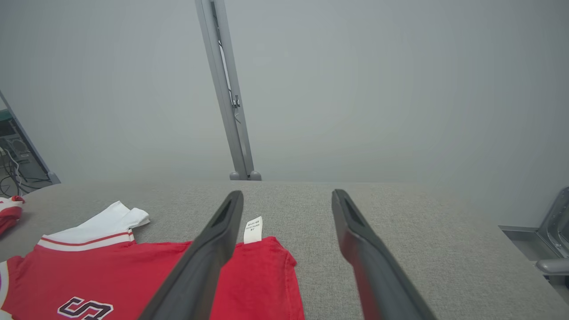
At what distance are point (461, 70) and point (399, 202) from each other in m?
0.424

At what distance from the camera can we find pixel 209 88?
0.659m

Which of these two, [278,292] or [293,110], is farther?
[293,110]

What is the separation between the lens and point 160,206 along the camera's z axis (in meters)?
0.400

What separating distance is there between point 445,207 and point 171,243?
41.4 cm

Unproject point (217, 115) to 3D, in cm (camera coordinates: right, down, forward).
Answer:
(-21.3, -19.6, 69.8)

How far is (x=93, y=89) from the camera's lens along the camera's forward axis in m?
0.734

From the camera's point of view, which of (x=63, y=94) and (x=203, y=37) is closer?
(x=203, y=37)

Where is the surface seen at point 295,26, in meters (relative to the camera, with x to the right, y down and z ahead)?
(0.028, -0.383, 0.549)

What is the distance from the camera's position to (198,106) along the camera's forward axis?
2.274 feet

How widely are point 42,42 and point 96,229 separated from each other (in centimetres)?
82.3

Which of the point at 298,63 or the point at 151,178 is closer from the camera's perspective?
the point at 298,63

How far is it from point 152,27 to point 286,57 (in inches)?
15.42

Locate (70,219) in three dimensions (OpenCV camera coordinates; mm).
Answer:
(-395, 79, 390)

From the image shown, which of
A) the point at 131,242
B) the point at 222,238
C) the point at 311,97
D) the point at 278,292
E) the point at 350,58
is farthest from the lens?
the point at 311,97

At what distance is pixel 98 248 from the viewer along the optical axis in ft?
0.978

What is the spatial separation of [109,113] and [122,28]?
11.80 inches

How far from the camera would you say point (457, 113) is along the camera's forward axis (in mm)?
570

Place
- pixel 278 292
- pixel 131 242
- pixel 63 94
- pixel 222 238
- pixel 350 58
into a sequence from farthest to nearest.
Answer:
pixel 63 94 → pixel 350 58 → pixel 131 242 → pixel 278 292 → pixel 222 238

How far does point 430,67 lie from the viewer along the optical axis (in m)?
0.533

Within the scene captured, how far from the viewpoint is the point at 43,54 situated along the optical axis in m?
0.703

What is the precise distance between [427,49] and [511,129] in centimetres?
31.9

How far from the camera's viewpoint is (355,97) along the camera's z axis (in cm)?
60.3
